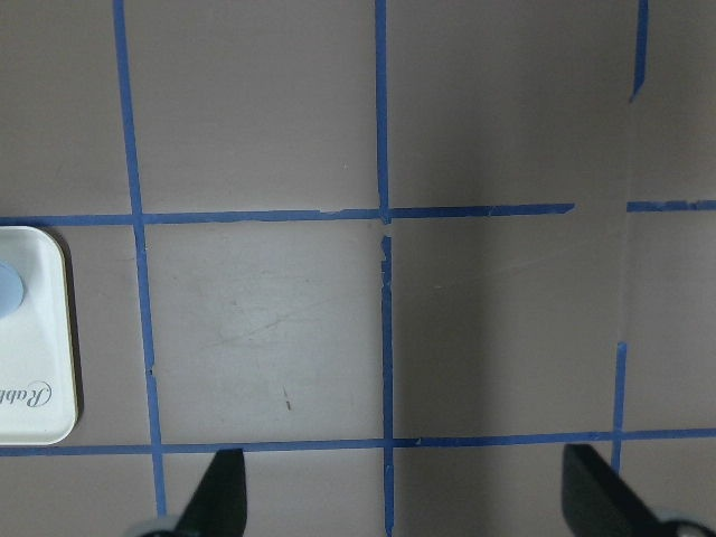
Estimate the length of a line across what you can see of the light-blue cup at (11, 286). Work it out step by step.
Real size: about 4.5 cm
Edge pixels: (11, 266), (11, 312)
Apparent size = 312 - 266 = 46 px
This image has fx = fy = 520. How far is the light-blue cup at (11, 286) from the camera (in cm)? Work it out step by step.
Distance from the camera = focal length * real size / apparent size = 520 * 4.5 / 46 = 50.9 cm
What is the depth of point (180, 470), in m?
0.546
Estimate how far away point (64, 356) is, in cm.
52.3
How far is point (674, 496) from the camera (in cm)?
55.8
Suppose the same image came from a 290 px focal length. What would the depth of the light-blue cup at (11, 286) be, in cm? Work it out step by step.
Distance from the camera = focal length * real size / apparent size = 290 * 4.5 / 46 = 28.4 cm
